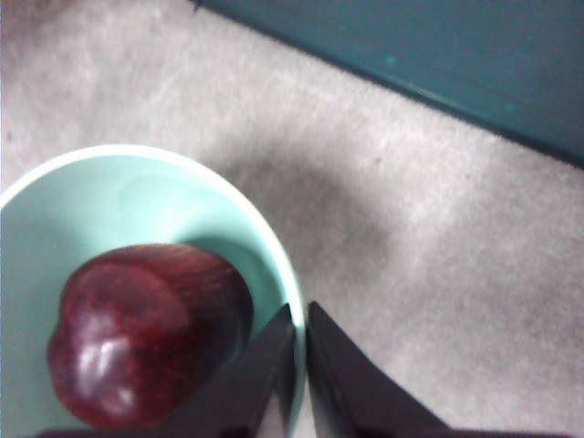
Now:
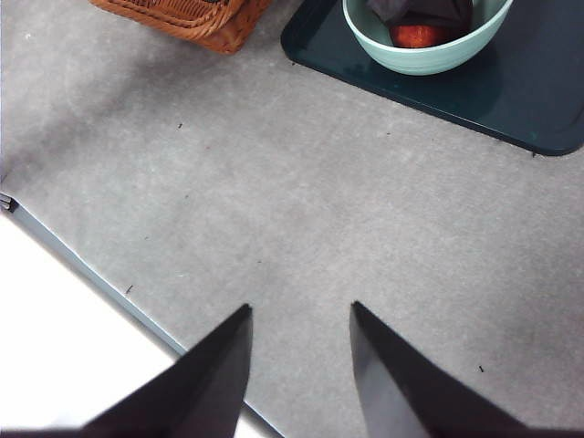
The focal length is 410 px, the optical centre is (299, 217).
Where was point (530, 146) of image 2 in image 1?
out of view
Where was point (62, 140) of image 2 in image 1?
out of view
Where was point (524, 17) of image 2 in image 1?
out of view
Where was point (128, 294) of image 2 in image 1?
out of view
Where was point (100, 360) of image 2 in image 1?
out of view
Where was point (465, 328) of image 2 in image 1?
out of view
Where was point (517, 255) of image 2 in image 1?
out of view
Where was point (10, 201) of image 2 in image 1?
out of view
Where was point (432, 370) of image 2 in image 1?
on the gripper
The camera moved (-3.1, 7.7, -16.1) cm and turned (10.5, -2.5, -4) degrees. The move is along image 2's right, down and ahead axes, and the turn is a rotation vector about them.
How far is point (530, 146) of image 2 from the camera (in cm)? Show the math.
Same point in image 1: out of view, so can't triangulate
Estimated depth ~ 28.6 cm
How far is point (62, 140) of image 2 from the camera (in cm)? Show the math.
Same point in image 1: out of view, so can't triangulate
Estimated depth ~ 43.8 cm
